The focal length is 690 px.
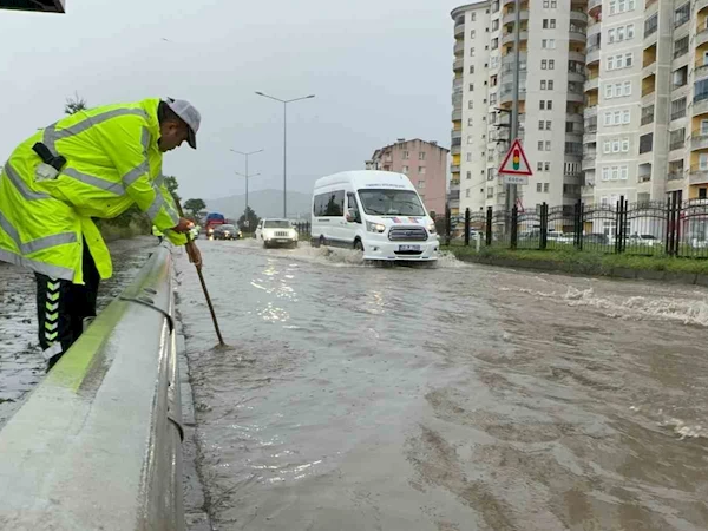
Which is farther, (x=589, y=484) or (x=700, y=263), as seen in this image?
(x=700, y=263)

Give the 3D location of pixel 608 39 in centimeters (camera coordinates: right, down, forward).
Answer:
(2306, -2048, 6159)

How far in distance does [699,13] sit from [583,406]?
182 ft

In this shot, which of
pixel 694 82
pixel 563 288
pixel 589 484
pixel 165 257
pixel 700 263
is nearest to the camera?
pixel 589 484

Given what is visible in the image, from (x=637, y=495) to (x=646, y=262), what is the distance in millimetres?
12860

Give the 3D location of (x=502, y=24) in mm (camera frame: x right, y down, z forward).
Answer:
(16610, -27042, 76520)

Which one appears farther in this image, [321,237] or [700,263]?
[321,237]

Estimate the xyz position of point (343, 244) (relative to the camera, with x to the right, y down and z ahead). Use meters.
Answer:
(-0.27, -0.57, 19.14)

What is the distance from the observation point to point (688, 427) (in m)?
3.79

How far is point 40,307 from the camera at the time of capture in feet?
11.8

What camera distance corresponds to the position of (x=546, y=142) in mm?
73016

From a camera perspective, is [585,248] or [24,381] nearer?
[24,381]

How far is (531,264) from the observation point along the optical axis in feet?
57.0

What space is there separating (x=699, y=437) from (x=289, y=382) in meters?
2.60

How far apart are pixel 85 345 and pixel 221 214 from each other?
6136 cm

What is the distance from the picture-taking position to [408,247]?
54.5 feet

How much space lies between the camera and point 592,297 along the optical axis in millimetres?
9989

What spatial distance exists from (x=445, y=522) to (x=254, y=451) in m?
1.18

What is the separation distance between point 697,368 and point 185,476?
4.07 m

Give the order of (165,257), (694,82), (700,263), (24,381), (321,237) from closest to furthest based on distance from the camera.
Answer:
1. (24,381)
2. (165,257)
3. (700,263)
4. (321,237)
5. (694,82)

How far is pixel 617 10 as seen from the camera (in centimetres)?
6033

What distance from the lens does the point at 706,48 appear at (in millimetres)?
49287

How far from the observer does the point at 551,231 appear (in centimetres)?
1964
